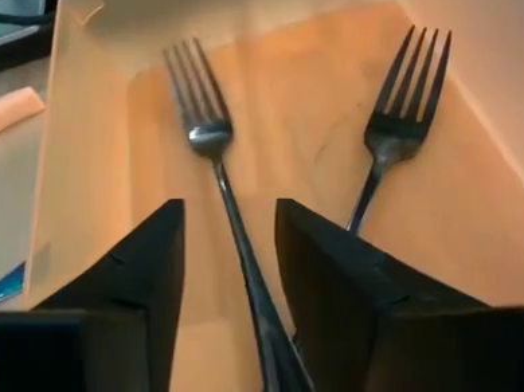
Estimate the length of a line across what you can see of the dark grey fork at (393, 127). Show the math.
True span: about 2.5 cm
Endpoints: (370, 119), (424, 140)
Span in pixels = sqrt((424 - 370)^2 + (140 - 119)^2) = 58 px
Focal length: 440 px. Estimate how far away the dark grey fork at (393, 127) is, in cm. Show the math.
Distance from the camera = focal length * true span / span in pixels = 440 * 2.5 / 58 = 19.0 cm
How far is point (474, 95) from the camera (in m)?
0.197
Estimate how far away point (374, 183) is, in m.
0.189
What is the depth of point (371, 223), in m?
0.182
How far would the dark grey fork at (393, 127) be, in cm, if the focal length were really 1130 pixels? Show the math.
Distance from the camera = focal length * true span / span in pixels = 1130 * 2.5 / 58 = 48.7 cm
